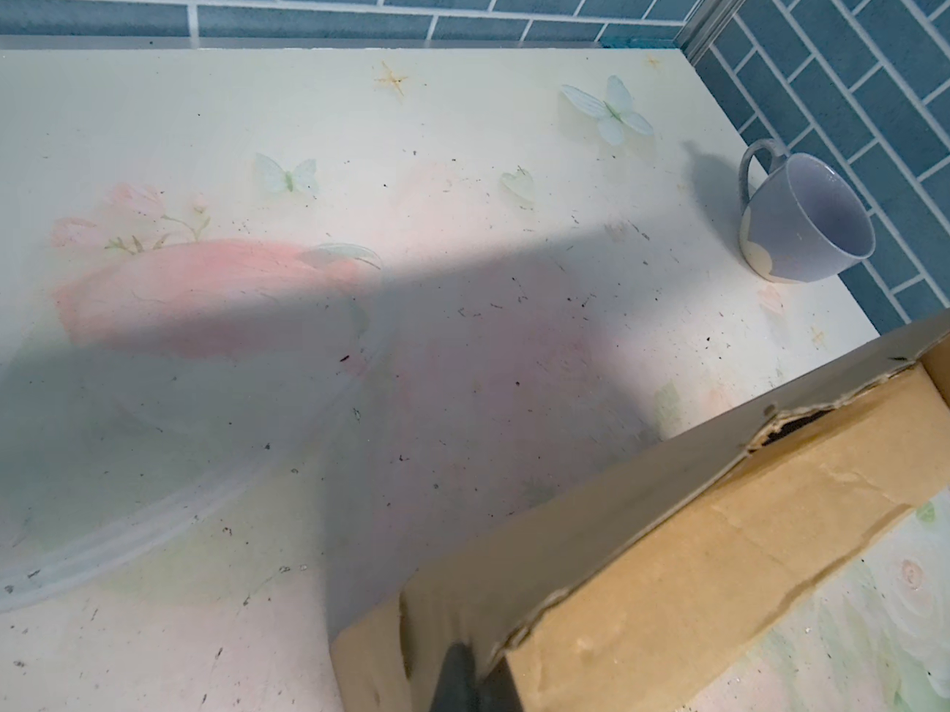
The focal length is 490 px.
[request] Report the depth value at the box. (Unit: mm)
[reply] 151 millimetres.
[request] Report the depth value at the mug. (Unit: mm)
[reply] 458 millimetres.
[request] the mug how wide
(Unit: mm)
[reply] 128 millimetres.
